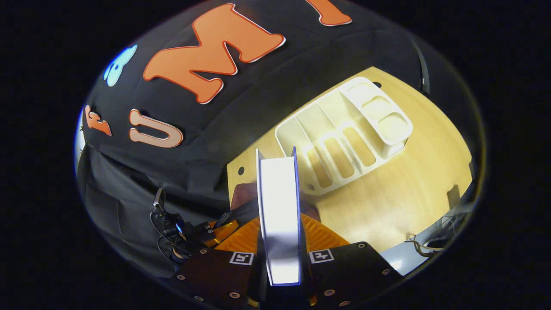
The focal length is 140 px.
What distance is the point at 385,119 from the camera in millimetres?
242

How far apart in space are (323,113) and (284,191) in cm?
34.7

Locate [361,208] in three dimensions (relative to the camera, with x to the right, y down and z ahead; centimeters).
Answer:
(25.2, 16.5, 33.0)

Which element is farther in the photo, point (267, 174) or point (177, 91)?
point (177, 91)

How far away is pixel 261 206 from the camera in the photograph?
0.12 m

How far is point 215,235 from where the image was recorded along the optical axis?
21.1cm

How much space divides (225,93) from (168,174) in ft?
2.19

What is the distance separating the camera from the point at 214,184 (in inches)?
31.08

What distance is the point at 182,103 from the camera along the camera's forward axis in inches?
13.33

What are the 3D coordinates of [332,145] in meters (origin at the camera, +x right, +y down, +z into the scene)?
(0.198, -0.055, 0.458)

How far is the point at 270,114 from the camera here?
54.4 cm

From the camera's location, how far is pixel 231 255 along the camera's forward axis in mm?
61

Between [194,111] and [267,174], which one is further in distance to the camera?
[194,111]

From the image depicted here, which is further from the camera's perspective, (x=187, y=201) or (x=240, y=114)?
(x=187, y=201)

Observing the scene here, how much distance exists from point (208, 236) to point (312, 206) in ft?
1.12

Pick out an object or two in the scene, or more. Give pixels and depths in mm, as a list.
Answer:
- bag (243, 193): 527 mm

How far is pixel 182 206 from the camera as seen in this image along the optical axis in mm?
628

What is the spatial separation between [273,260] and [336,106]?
429mm
